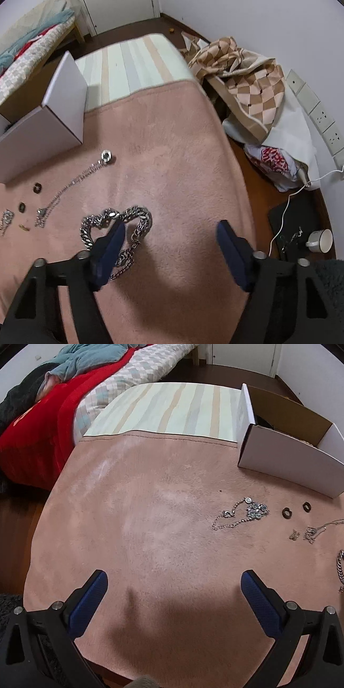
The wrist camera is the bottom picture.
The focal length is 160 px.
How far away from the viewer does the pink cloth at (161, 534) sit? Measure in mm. about 166 mm
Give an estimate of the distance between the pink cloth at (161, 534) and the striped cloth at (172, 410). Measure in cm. about 22.3 cm
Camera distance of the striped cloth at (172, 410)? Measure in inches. about 9.7 in
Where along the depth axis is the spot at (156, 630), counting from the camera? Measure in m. about 0.130 m
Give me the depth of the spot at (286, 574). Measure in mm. about 136 mm
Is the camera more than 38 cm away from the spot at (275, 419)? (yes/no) no
